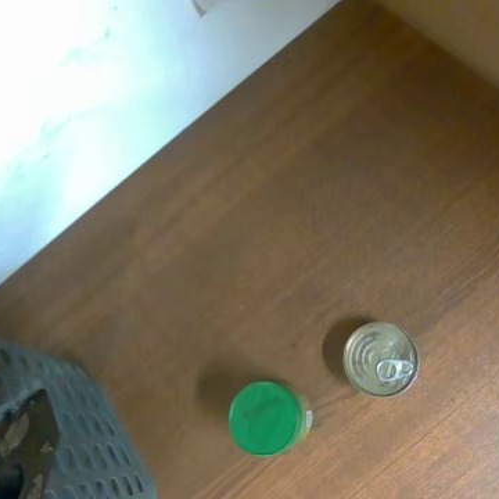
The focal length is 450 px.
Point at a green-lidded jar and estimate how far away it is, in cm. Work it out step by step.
Location: (272, 416)
Edge pixels: (245, 451), (290, 389)
Span in the image = √((290 - 245)² + (451 - 389)²) = 77 px
Physical span ≈ 6.8 cm
Depth = focal length · physical span / span in the image = 450 · 6.8 / 77 = 39.7 cm
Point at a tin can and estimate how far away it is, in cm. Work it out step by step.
Location: (380, 347)
Edge pixels: (381, 323), (381, 397)
Span in the image = 397 - 323 = 74 px
Physical span ≈ 7.3 cm
Depth = focal length · physical span / span in the image = 450 · 7.3 / 74 = 44.4 cm
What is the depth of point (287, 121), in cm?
60.9
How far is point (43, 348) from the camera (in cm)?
57.8
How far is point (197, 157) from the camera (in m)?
0.62
